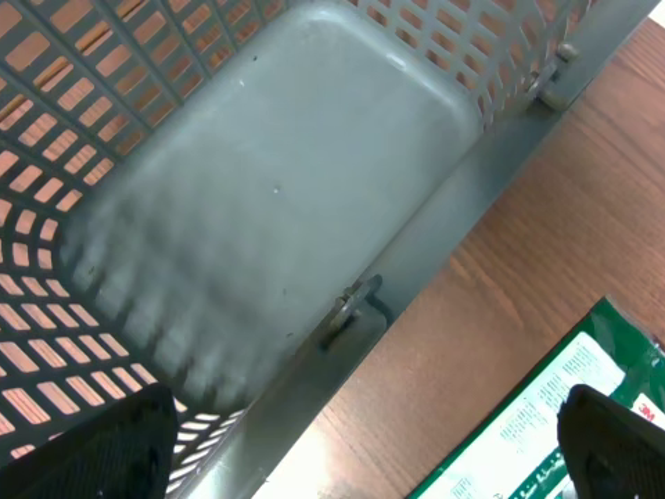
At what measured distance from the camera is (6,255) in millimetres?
357

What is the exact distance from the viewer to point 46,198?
383 mm

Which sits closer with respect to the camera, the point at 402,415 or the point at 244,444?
the point at 244,444

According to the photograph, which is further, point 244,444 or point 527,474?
point 527,474

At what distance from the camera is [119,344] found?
1.296 feet

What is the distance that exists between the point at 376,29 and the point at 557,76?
28.9 cm

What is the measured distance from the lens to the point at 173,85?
0.402 meters

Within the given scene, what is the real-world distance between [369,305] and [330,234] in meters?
0.232

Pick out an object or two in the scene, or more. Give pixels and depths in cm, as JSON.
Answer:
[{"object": "grey basket", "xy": [263, 208], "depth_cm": 41.7}]

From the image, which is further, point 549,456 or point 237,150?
point 237,150

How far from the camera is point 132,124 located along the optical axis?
39.0 centimetres

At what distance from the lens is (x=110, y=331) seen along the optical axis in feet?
1.301

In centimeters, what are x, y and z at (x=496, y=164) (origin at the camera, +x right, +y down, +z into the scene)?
(7.2, -3.7, 19.2)

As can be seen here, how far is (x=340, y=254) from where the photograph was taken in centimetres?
40.5

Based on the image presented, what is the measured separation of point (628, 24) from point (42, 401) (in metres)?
0.374

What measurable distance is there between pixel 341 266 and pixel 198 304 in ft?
0.423

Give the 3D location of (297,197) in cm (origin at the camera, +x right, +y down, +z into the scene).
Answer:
(-3.2, -4.8, 41.8)

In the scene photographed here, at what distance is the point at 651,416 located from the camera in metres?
0.366
